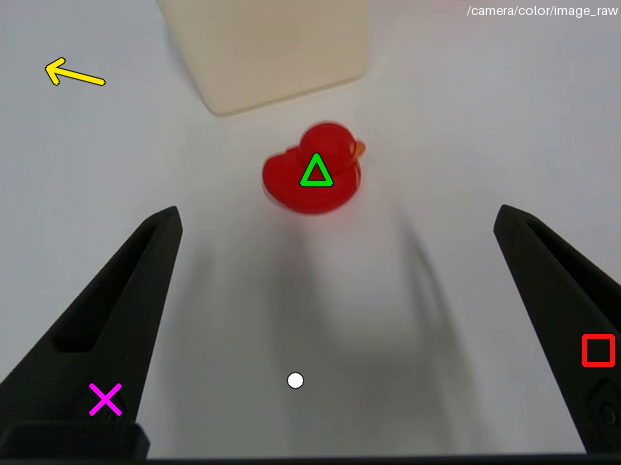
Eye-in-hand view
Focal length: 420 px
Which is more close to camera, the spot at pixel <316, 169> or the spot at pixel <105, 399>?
the spot at pixel <105, 399>
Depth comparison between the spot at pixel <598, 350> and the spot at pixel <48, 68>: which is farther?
the spot at pixel <48, 68>
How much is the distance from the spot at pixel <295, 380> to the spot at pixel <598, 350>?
127 millimetres
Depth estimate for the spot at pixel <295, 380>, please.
181 millimetres
